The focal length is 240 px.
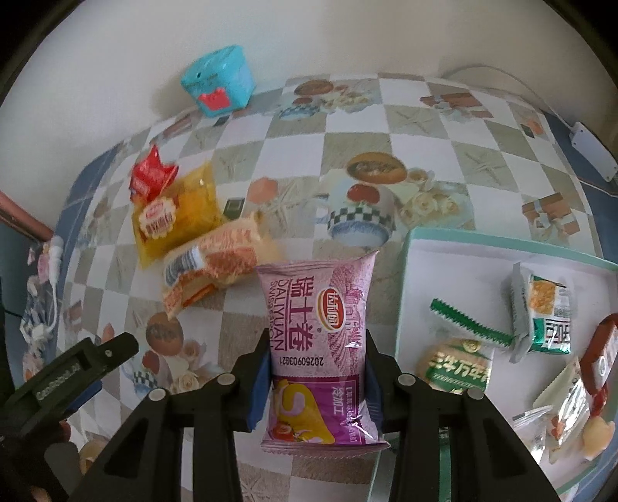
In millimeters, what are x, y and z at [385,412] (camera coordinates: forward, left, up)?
(66, -24, -46)

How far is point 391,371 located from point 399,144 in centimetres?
20.6

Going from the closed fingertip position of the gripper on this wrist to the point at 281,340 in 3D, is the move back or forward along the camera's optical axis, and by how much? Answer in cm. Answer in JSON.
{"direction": "back", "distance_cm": 3.0}

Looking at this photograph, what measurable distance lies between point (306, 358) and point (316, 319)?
1.7cm

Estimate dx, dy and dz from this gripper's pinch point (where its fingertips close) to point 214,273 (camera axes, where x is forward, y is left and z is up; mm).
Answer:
(25, 69, 36)

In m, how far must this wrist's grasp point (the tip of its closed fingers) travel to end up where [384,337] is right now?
0.05

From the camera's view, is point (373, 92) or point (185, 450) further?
point (373, 92)

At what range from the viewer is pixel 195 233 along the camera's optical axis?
181 mm

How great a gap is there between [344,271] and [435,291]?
8.5cm

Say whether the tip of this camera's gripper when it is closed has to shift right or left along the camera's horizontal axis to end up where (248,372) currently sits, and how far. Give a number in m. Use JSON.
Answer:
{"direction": "left", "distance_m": 0.026}

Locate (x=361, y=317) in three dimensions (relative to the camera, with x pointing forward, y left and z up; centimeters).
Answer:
(10.1, -2.1, -2.0)

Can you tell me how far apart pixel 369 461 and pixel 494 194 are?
24.3 cm

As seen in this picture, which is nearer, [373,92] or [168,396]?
[168,396]

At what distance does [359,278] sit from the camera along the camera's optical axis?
0.10m

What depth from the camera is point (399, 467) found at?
43mm

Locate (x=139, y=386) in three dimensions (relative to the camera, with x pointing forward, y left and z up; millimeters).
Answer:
(169, 173, -114)

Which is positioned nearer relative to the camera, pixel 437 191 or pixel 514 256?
pixel 514 256

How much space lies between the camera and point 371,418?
0.266ft

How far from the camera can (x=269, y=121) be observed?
242 millimetres

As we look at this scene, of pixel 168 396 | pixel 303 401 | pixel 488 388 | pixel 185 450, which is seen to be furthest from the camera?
pixel 185 450

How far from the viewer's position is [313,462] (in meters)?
0.13

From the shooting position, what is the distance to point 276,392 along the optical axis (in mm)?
93

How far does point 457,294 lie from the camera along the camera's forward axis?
146 millimetres

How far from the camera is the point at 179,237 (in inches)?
7.05

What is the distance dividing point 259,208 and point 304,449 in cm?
18.3

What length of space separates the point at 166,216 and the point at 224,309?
93 mm

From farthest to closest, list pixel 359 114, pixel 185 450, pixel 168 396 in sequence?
pixel 359 114 > pixel 185 450 > pixel 168 396
